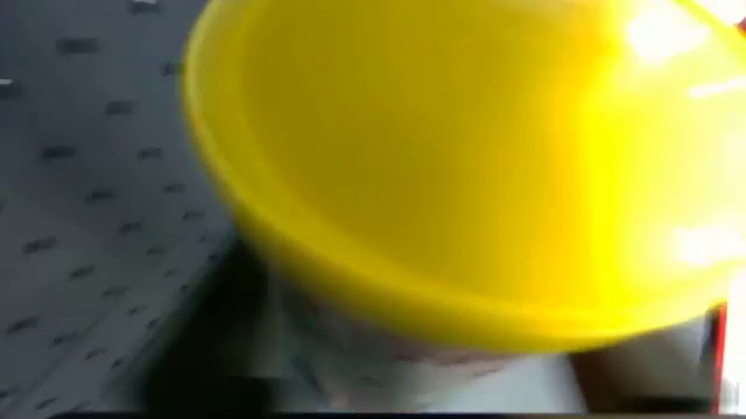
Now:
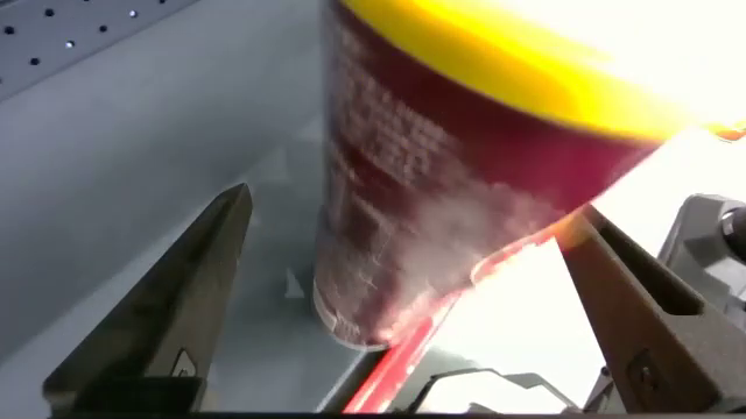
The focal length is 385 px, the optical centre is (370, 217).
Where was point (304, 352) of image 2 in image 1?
out of view
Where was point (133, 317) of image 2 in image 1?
on the gripper
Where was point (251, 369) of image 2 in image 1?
out of view
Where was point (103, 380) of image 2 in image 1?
on the gripper
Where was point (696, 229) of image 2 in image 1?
out of view
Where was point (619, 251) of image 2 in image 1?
on the gripper
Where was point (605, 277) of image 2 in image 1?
on the gripper
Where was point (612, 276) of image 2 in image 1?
on the gripper
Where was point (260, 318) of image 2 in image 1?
out of view
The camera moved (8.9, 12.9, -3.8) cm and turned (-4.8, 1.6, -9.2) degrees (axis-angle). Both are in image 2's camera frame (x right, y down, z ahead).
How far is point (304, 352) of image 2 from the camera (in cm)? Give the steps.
In image 1: out of view, so can't triangulate
Estimated depth ~ 21.1 cm
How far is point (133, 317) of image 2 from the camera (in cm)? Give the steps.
In image 1: it moves with the camera, so can't triangulate
Estimated depth ~ 7.4 cm
